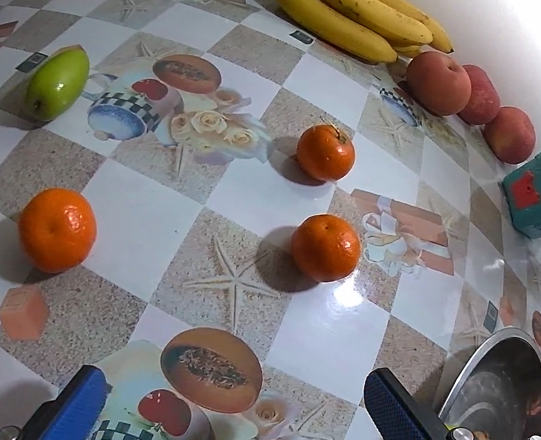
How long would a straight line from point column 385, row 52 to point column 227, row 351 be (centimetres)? approx. 31.1 cm
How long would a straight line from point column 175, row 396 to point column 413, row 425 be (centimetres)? approx. 11.0 cm
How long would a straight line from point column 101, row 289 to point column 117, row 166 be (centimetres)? approx. 7.3 cm
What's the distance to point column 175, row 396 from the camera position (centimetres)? approx. 12.7 cm
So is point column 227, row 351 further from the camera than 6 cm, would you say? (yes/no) yes
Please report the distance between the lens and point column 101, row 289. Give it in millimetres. approx. 136 mm
